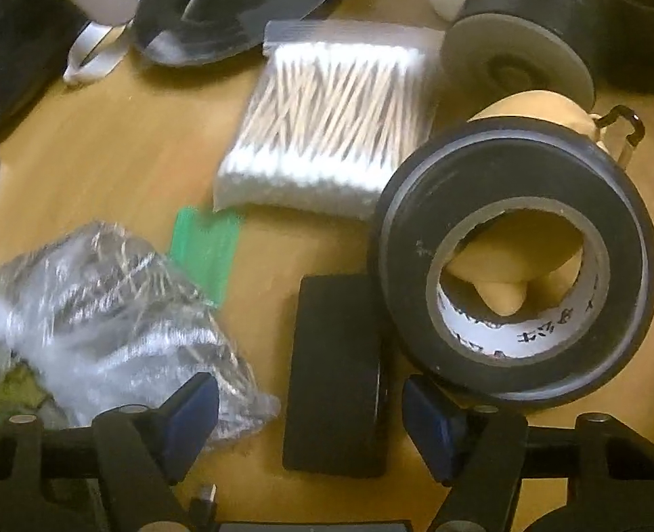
Prompt: Work out how far pixel <429, 315> is from the camera's viewpoint.
Response: About 129 millimeters.

Prompt: Ranking pixel <630, 456> and pixel <133, 148> by distance from the camera, which comes out farther?
Response: Pixel <133, 148>.

Prompt: Give me the depth of pixel <238, 104>.
Response: About 218 millimeters.

Prompt: Give the depth of pixel <390, 158> relative to the camera.
Response: About 173 millimeters.

